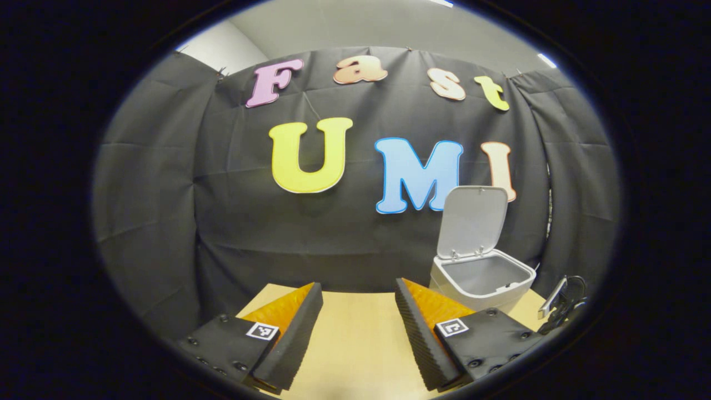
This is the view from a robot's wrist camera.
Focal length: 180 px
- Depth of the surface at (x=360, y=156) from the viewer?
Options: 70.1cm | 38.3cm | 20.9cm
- 70.1cm
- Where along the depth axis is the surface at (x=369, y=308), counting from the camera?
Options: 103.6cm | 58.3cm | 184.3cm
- 58.3cm
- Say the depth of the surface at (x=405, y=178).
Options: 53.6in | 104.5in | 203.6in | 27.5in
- 27.5in
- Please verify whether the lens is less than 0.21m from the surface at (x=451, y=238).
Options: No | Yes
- No
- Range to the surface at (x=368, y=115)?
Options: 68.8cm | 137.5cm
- 68.8cm
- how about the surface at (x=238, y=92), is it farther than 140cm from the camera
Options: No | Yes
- No
